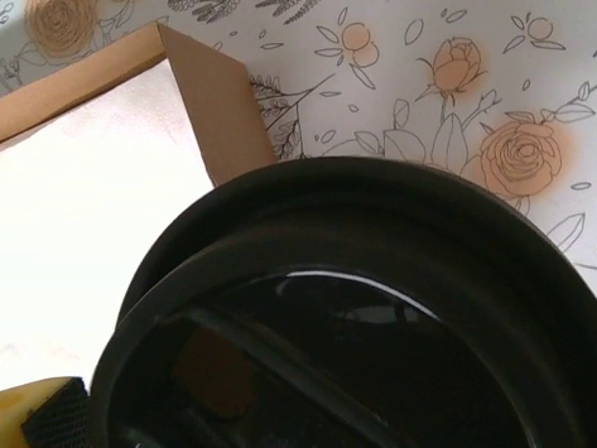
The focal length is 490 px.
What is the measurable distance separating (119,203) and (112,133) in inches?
0.93

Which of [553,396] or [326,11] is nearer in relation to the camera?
[553,396]

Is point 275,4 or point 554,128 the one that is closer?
point 554,128

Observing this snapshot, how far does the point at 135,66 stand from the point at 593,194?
0.158 meters

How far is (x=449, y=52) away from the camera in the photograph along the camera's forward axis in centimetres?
17.1

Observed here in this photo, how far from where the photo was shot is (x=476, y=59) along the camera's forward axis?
0.168 m

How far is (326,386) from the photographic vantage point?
6.7cm

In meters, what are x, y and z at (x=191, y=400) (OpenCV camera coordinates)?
(-0.016, 0.027, 0.077)

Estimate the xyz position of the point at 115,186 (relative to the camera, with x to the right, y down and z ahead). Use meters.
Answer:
(-0.061, -0.013, 0.169)

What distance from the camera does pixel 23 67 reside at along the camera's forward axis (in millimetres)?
232

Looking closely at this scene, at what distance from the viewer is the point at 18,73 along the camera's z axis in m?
0.234

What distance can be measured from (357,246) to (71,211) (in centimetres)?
15.0

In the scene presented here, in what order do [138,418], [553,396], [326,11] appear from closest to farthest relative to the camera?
1. [553,396]
2. [138,418]
3. [326,11]

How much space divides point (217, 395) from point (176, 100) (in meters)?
0.104

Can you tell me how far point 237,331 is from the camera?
0.217ft

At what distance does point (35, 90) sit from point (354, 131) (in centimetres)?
10.9

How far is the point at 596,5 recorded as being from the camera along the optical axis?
6.06 inches

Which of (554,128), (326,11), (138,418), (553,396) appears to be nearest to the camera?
(553,396)

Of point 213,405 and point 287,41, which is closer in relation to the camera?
point 213,405

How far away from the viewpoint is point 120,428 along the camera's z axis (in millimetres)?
74

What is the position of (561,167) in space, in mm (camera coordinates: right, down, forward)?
(90, -19, 162)

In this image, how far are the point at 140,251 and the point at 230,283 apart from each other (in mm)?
113

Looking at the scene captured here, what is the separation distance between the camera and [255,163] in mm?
177
